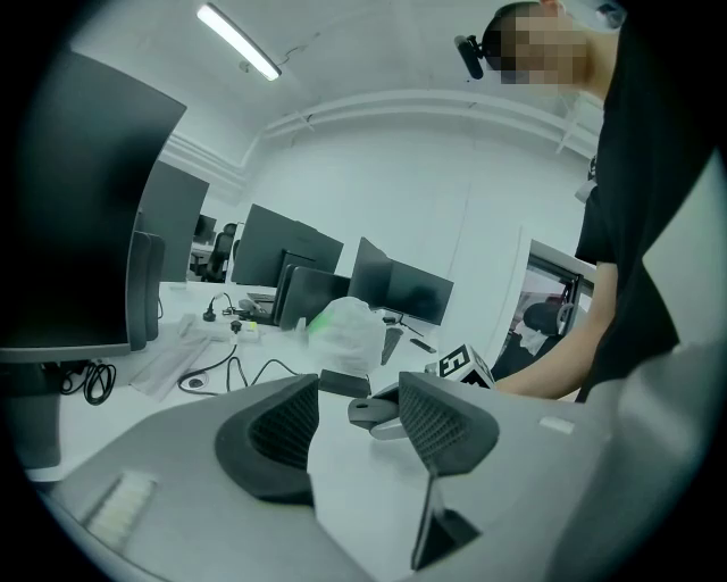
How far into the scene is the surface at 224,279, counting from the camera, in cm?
approx. 201.3 centimetres
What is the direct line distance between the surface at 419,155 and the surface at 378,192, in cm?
approx. 61.3 centimetres
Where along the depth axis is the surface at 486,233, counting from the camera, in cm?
approx. 120.2 centimetres
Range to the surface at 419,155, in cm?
approx. 147.4 centimetres
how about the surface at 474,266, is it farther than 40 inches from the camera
yes
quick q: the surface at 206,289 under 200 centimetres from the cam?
yes
